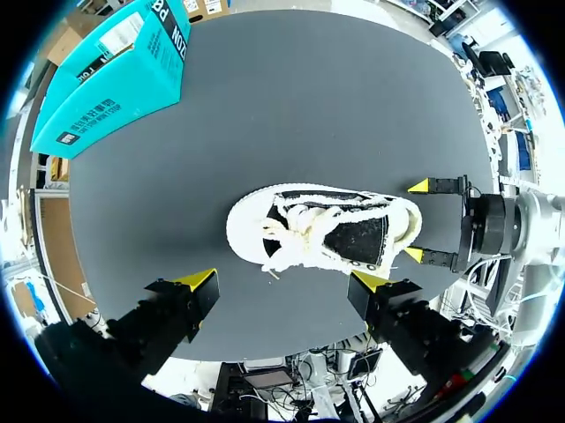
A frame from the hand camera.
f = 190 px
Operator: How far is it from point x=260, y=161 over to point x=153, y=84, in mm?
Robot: about 194 millimetres
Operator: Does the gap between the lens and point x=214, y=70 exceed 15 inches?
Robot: nope
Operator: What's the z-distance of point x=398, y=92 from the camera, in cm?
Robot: about 26 centimetres
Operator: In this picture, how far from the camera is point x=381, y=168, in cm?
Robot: about 26 centimetres
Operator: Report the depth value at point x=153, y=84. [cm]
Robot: about 16 centimetres
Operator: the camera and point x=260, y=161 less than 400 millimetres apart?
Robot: yep
